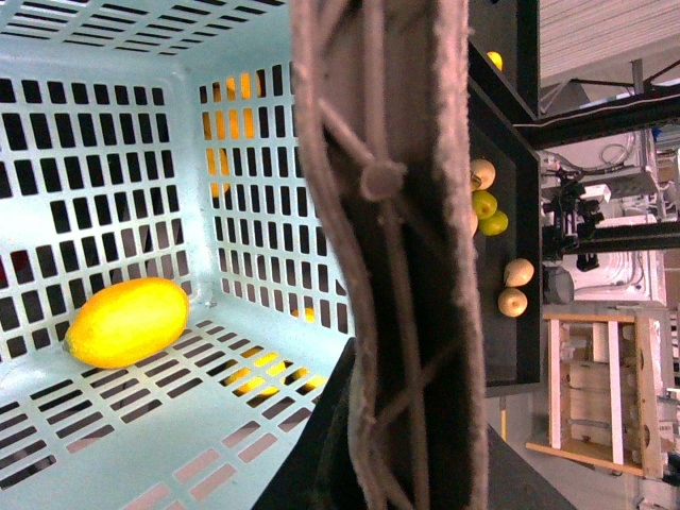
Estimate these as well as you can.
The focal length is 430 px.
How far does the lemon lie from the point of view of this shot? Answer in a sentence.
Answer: The camera sees the lemon at a depth of 28.1 centimetres.
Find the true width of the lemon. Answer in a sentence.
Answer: The lemon measures 5.5 centimetres across.
